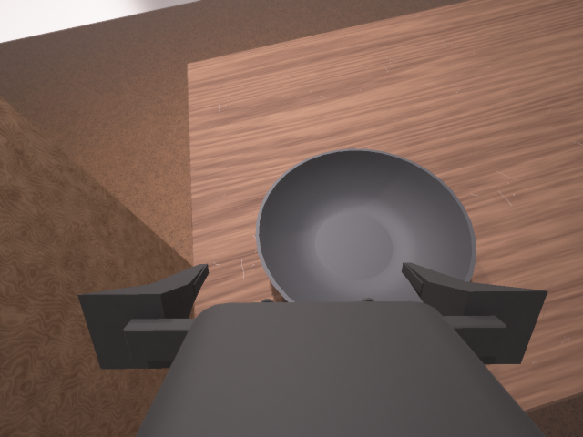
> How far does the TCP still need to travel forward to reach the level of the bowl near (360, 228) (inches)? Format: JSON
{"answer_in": 4.4}
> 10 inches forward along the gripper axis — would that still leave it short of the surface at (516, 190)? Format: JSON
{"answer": false}
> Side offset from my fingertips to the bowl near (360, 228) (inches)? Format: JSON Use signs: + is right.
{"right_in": 2.5}
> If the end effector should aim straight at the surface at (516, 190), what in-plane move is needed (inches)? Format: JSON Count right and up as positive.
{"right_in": 9.1, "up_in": 0.6}
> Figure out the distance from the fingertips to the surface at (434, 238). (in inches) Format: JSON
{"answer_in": 5.7}
